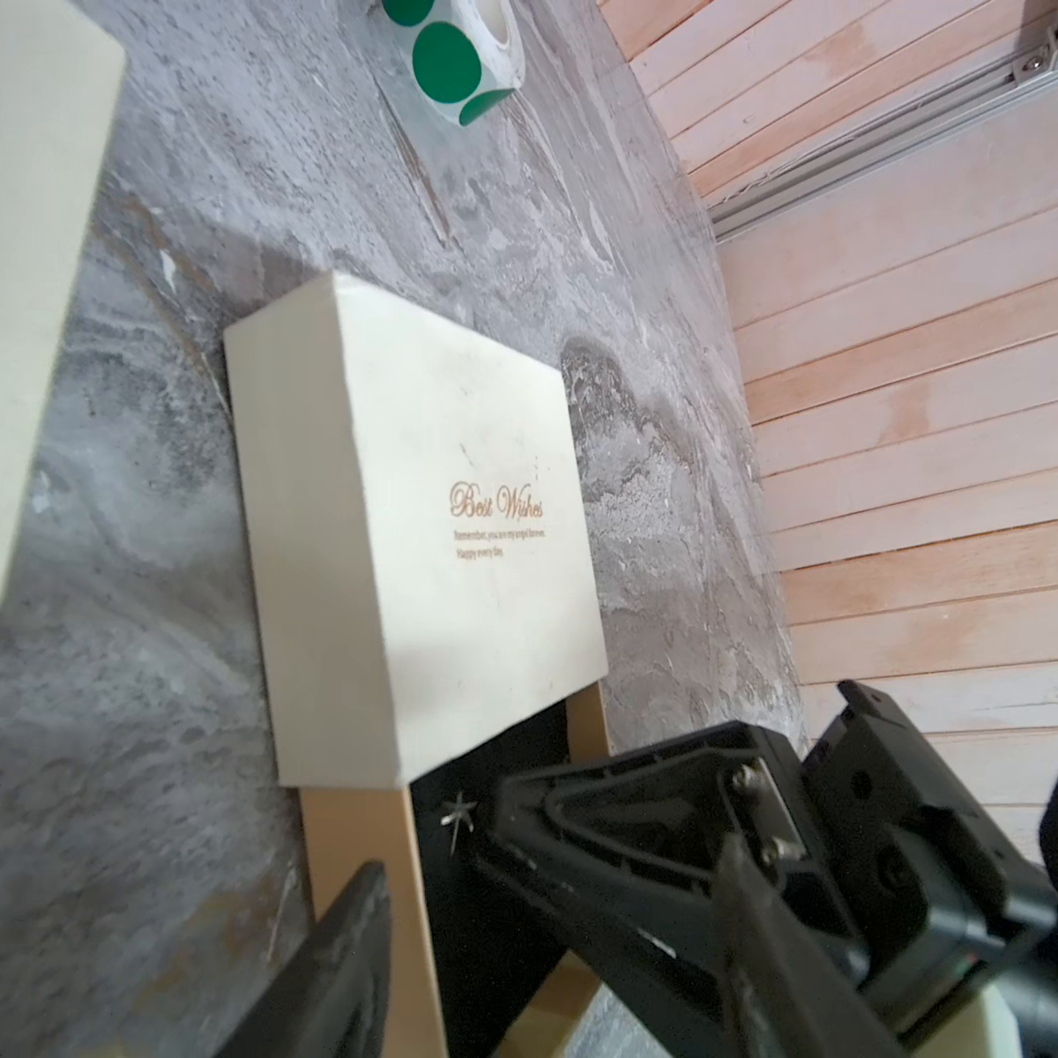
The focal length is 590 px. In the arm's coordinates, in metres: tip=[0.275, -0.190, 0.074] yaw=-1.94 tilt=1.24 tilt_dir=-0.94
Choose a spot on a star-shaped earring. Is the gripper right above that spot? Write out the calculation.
Star-shaped earring: at (459, 813)
Going straight down, the gripper lands at: (320, 871)
Error right in the image ≈ 0.025 m
Error up in the image ≈ 0.011 m
Image right, in the arm's axes = (cos(yaw), sin(yaw)) = (cos(-1.94), sin(-1.94)) = (-0.361, -0.933)
Image up, in the arm's axes = (-sin(yaw), cos(yaw)) = (0.933, -0.361)
Move = error right × image right + error up × image up = 0.025 × (-0.361, -0.933) + 0.011 × (0.933, -0.361) = (0.001, -0.027) m
Goal = tip + move = (0.275, -0.190) + (0.001, -0.027) = (0.276, -0.217) m
Distance to move = √(0.001² + (-0.027)²) = 0.027 m
Lined up (within 0.02 m)? 0.027 ≥ 0.02, so no
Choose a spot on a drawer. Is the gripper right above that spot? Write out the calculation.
Drawer: at (357, 823)
Going straight down, the gripper lands at: (320, 871)
Error right in the image ≈ -0.006 m, after correcting for the viewing angle (in raw pixels, the point is right of the landing spot)
Error up in the image ≈ 0.008 m
Image right, in the arm's axes = (cos(yaw), sin(yaw)) = (cos(-1.94), sin(-1.94)) = (-0.361, -0.933)
Image up, in the arm's axes = (-sin(yaw), cos(yaw)) = (0.933, -0.361)
Move = error right × image right + error up × image up = -0.006 × (-0.361, -0.933) + 0.008 × (0.933, -0.361) = (0.010, 0.003) m
Goal = tip + move = (0.275, -0.190) + (0.010, 0.003) = (0.285, -0.187) m
Distance to move = √(0.010² + 0.003²) = 0.010 m
Lined up (within 0.02 m)? 0.010 < 0.02, so yes
